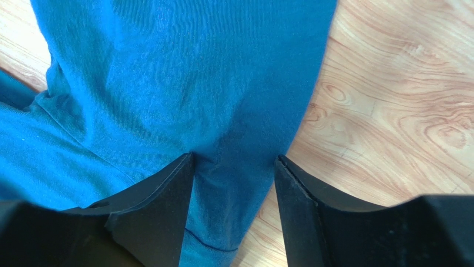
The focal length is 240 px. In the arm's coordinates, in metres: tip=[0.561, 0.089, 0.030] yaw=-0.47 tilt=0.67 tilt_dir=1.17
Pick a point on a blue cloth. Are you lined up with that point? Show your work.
Blue cloth: pixel (182, 76)
Going straight down, the gripper lands at: (233, 158)
Gap right in the picture ≈ -0.030 m
Gap up in the picture ≈ 0.051 m
Picture right, in the arm's axes = (cos(yaw), sin(yaw)) = (cos(-0.47), sin(-0.47)) = (0.892, -0.453)
Picture up, in the arm's axes = (-sin(yaw), cos(yaw)) = (0.453, 0.892)
Move = gap right × picture right + gap up × picture up = -0.030 × (0.892, -0.453) + 0.051 × (0.453, 0.892) = (-0.004, 0.059) m
New position = tip + move = (0.561, 0.089) + (-0.004, 0.059) = (0.557, 0.148) m
Length of the move = √((-0.004)² + 0.059²) = 0.059 m
Lined up (within 0.02 m)? 0.059 ≥ 0.02, so no
